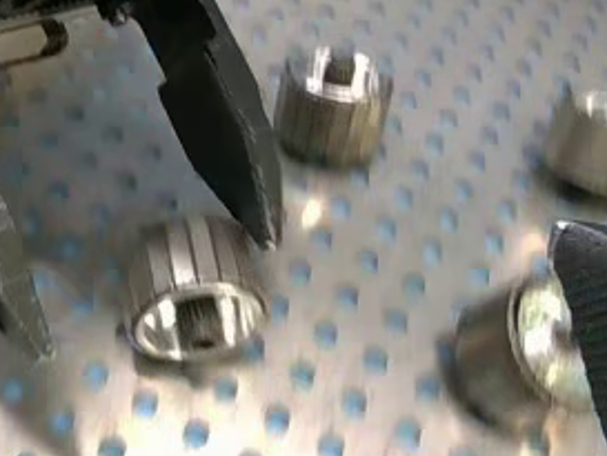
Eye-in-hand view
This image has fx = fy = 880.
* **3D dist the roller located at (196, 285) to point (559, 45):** 19 centimeters.
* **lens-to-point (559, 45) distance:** 34 centimeters.
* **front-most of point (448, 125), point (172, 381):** Point (172, 381).
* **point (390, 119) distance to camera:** 30 centimeters.
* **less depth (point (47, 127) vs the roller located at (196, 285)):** The roller located at (196, 285).
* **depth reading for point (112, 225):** 24 centimeters.
